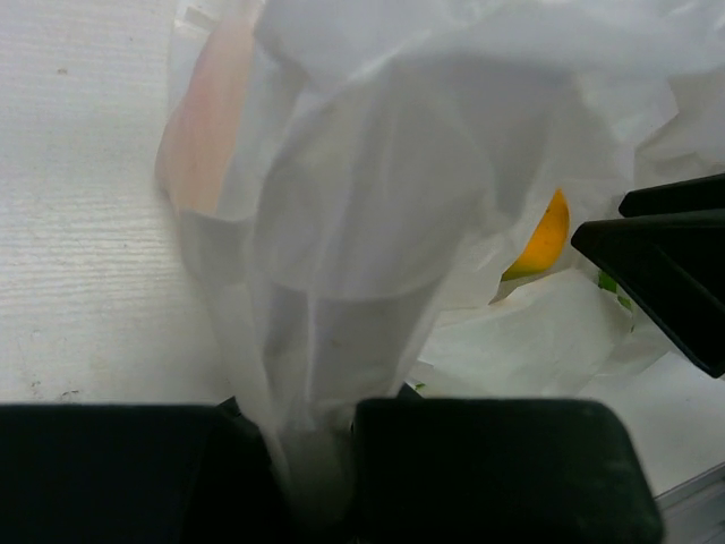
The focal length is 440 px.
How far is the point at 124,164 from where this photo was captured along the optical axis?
181 millimetres

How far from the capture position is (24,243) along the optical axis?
163 mm

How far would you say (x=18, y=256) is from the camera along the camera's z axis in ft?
0.532

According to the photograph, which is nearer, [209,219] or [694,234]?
[694,234]

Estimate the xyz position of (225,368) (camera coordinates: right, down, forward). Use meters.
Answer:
(-0.056, 0.038, 0.186)

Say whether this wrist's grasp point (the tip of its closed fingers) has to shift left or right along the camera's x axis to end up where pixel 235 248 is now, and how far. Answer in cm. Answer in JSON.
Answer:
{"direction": "left", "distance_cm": 5.0}

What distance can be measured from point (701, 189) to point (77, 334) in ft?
0.907

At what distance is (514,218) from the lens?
0.867 ft

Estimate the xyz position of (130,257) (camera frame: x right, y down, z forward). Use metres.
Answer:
(-0.092, -0.009, 0.179)

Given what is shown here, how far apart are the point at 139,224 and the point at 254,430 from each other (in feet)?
0.541

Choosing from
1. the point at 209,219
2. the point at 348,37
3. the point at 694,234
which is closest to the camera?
the point at 694,234

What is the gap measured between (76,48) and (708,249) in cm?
25.8

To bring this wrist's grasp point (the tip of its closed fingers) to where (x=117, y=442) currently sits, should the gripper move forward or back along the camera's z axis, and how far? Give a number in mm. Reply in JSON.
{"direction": "back", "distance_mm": 117}

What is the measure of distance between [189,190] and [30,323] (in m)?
0.080

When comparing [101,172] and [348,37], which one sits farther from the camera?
[348,37]

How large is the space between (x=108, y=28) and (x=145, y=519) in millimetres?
217

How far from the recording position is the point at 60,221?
16.9 cm

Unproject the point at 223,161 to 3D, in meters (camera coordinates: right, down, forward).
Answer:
(-0.062, -0.054, 0.204)

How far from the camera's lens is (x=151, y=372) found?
17.7cm

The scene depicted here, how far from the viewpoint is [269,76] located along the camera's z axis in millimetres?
218

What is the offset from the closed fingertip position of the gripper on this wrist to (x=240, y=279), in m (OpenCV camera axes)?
(-0.047, -0.017, 0.048)

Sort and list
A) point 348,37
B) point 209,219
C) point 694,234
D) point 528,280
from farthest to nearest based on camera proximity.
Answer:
1. point 528,280
2. point 348,37
3. point 209,219
4. point 694,234

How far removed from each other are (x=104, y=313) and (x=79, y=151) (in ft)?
0.215

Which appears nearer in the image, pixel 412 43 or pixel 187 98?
pixel 187 98

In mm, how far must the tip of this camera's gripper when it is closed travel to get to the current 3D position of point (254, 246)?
73

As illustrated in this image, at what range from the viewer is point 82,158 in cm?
17.5

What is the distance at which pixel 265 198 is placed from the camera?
8.07 inches
